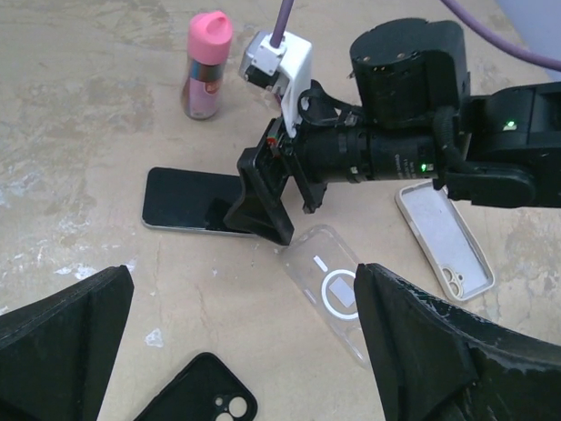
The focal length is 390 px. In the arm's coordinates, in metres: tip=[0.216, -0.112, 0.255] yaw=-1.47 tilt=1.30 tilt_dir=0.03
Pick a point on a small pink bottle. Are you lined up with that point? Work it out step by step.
Small pink bottle: at (209, 39)
Where the gripper would land if it went straight down: (189, 348)
Error right in the picture ~ -0.014 m, after correcting for the viewing angle (in raw pixels, the point is right of the landing spot)
Error up in the picture ~ 0.260 m
Picture right, in the arm's axes = (cos(yaw), sin(yaw)) = (cos(-1.47), sin(-1.47)) = (0.101, -0.995)
Picture up, in the arm's axes = (-sin(yaw), cos(yaw)) = (0.995, 0.101)
Move = error right * picture right + error up * picture up = -0.014 * (0.101, -0.995) + 0.260 * (0.995, 0.101) = (0.257, 0.040) m
Target = tip + move = (0.216, -0.112) + (0.257, 0.040) = (0.473, -0.072) m
Length of the move = sqrt(0.257**2 + 0.040**2) = 0.260 m
Lined up (within 0.02 m)? 0.260 >= 0.02, so no
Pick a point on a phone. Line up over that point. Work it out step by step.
Phone: at (190, 197)
Where the gripper would land if it went straight down: (189, 348)
Error right in the picture ~ -0.012 m
Error up in the picture ~ 0.152 m
Picture right, in the arm's axes = (cos(yaw), sin(yaw)) = (cos(-1.47), sin(-1.47)) = (0.101, -0.995)
Picture up, in the arm's axes = (-sin(yaw), cos(yaw)) = (0.995, 0.101)
Move = error right * picture right + error up * picture up = -0.012 * (0.101, -0.995) + 0.152 * (0.995, 0.101) = (0.150, 0.027) m
Target = tip + move = (0.216, -0.112) + (0.150, 0.027) = (0.366, -0.085) m
Length of the move = sqrt(0.150**2 + 0.027**2) = 0.152 m
Lined up to begin with (within 0.02 m)? 0.152 >= 0.02, so no
